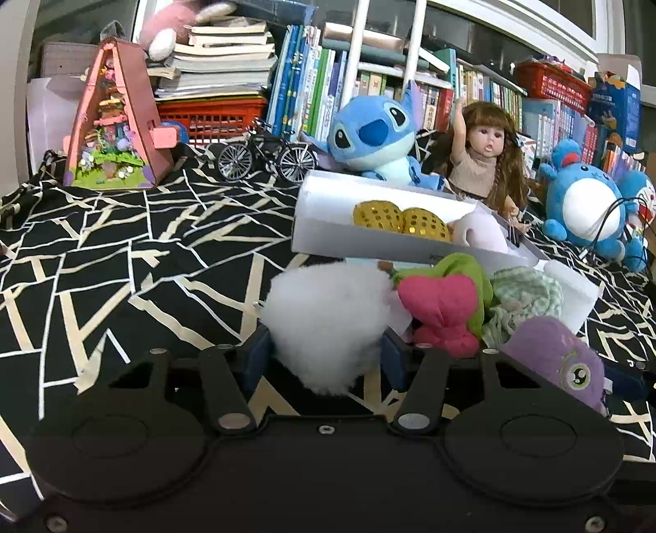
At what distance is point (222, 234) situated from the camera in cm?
29.7

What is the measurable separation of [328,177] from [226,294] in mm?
304

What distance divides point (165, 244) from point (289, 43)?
0.427 m

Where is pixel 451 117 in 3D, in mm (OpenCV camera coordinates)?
(246, -275, 519)

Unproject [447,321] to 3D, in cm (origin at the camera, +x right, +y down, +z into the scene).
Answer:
(7.0, 3.7, 16.5)

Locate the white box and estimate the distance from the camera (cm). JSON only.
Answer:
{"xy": [328, 240], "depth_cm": 27.8}

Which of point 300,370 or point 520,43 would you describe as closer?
point 300,370

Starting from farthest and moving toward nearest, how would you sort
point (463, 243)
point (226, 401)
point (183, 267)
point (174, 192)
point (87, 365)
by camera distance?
point (174, 192)
point (463, 243)
point (183, 267)
point (87, 365)
point (226, 401)

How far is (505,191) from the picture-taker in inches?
19.19

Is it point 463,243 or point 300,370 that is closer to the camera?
point 300,370

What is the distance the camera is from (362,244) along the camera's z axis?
0.279m

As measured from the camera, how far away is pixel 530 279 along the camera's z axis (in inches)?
7.32

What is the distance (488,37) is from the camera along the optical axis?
0.625 m

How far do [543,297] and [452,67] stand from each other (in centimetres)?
55.7

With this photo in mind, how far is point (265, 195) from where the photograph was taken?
0.432m

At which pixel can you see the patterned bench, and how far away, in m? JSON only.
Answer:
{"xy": [123, 254], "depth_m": 0.234}

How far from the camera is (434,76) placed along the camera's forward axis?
52.1cm

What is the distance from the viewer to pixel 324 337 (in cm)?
14.3

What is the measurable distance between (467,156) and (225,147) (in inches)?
17.07
